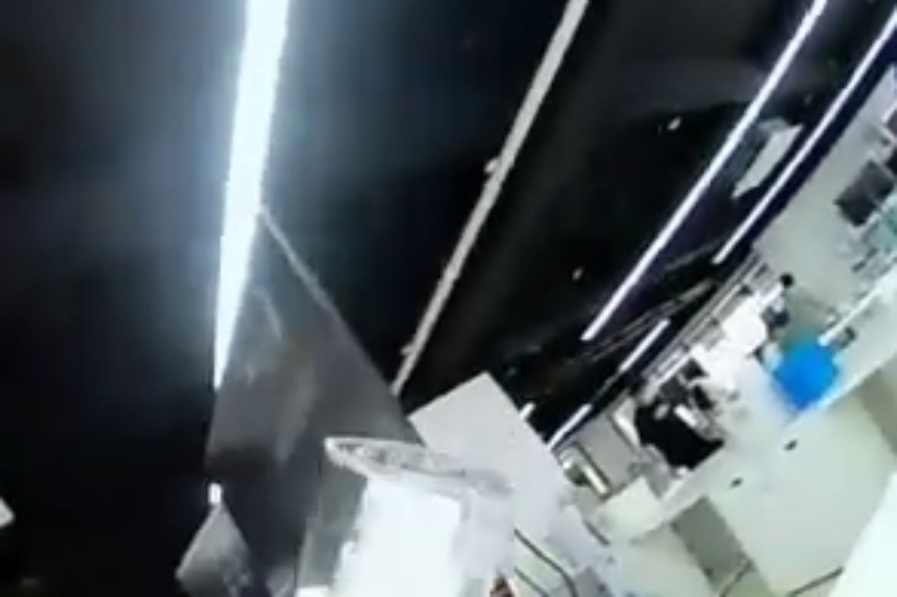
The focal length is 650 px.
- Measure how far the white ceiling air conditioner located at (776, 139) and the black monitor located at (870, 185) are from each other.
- about 42.2 in
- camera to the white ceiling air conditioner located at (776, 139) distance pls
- about 173.4 in
